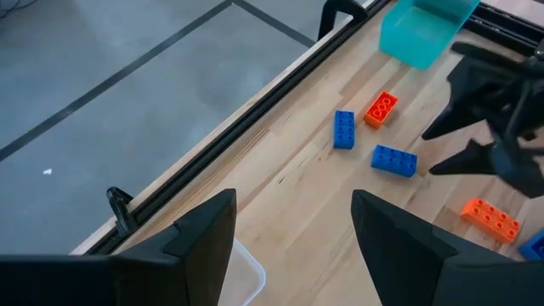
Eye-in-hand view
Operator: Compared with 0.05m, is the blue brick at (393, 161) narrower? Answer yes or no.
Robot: Yes
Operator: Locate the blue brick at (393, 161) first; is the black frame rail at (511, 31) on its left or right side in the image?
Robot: Right
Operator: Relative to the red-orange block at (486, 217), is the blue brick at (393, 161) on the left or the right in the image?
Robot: Left
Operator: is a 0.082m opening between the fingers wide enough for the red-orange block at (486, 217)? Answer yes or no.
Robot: Yes
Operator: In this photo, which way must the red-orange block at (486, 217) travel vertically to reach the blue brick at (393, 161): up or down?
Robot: Up
